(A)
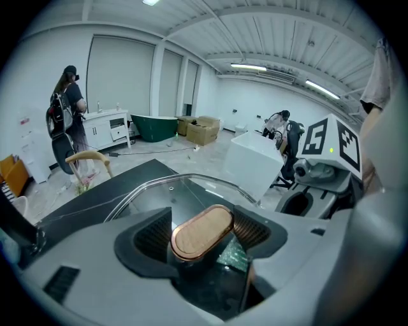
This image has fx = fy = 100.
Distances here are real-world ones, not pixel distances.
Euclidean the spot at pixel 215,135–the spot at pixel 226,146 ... 0.46 meters
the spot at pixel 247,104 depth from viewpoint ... 3.77 meters
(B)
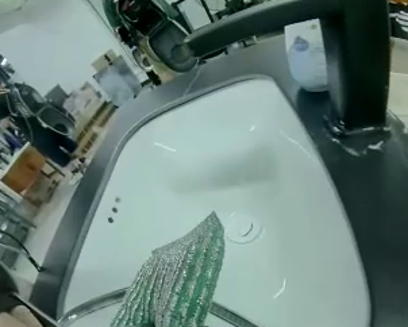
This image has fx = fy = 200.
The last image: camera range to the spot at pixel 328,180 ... 0.16 meters
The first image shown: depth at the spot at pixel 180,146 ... 2.23 meters
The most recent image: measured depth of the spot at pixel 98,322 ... 0.13 meters
